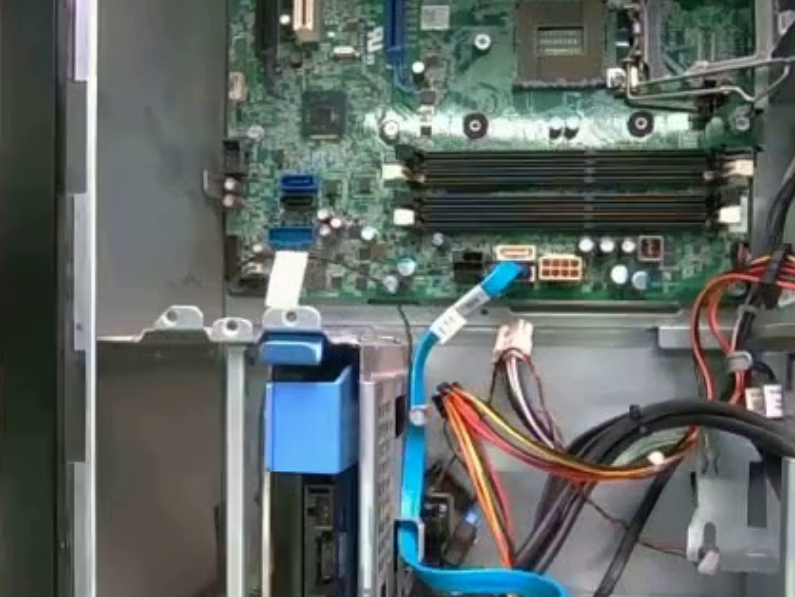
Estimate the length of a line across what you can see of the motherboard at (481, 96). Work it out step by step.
Real span ≈ 24.0 cm
Endpoints: (229, 95), (760, 99)
Apparent span = √((760 − 229)² + (99 − 95)²) = 531 px
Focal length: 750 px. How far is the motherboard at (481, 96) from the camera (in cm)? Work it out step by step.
Distance from the camera = focal length × real span ÷ apparent span = 750 × 24.0 ÷ 531 = 33.9 cm
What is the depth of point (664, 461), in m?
0.300
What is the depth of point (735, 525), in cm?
29.9
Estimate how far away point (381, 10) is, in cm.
35.4
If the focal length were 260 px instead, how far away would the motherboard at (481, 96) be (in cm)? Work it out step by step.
Distance from the camera = focal length × real span ÷ apparent span = 260 × 24.0 ÷ 531 = 11.8 cm
